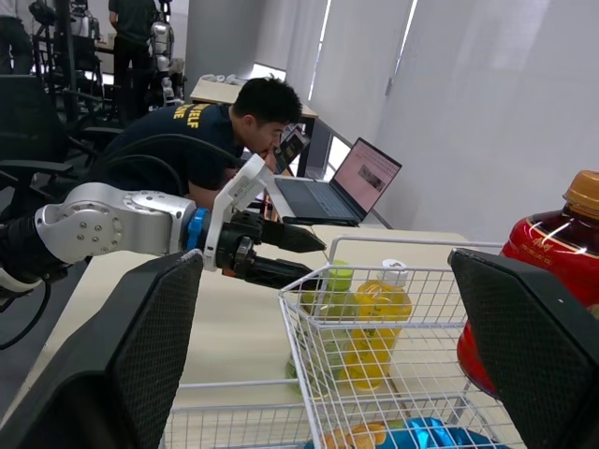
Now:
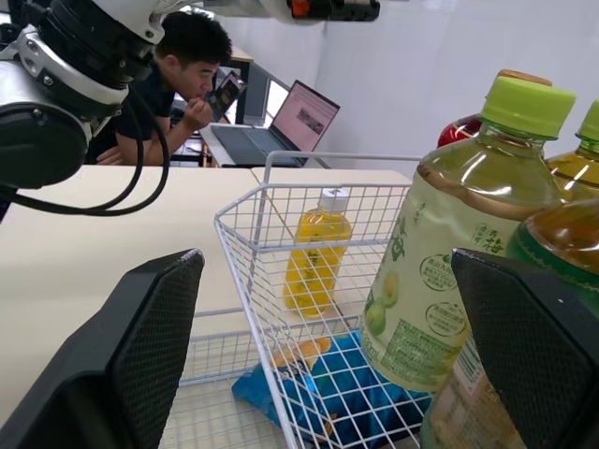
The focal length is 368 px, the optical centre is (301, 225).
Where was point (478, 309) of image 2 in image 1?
on the gripper
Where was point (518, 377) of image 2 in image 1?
on the gripper
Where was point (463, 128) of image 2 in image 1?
[537, 224]
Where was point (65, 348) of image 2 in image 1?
on the gripper
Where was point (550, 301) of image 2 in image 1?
on the gripper
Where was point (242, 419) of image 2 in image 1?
out of view
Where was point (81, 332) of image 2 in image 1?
on the gripper
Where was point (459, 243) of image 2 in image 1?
hidden
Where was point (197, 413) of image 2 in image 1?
out of view
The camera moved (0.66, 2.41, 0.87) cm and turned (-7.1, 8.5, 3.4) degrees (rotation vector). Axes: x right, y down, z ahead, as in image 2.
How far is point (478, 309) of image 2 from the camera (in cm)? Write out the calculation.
In image 1: it moves with the camera, so can't triangulate
Estimated depth ~ 8.9 cm
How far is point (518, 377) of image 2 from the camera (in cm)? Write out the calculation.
In image 1: it moves with the camera, so can't triangulate
Estimated depth ~ 7.2 cm
